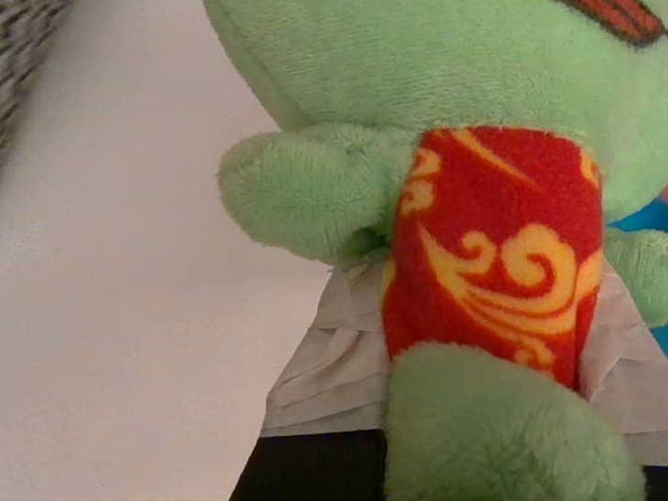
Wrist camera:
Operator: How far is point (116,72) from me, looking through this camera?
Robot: About 33.0 centimetres.
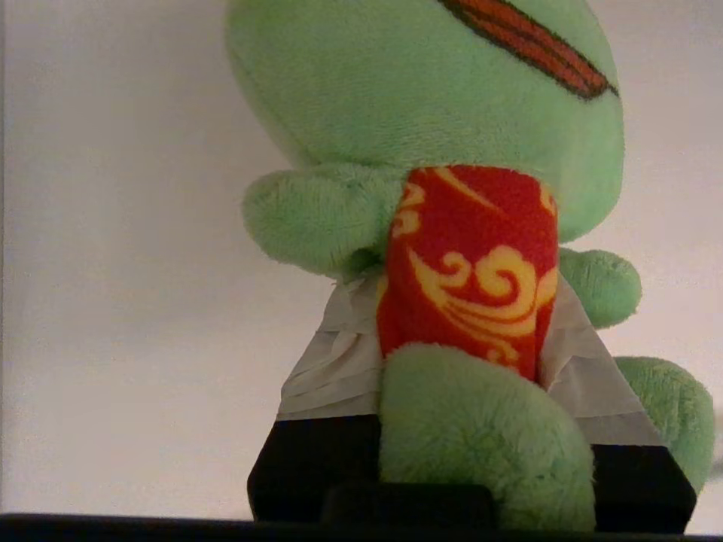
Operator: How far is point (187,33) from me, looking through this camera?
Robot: About 31.8 centimetres.
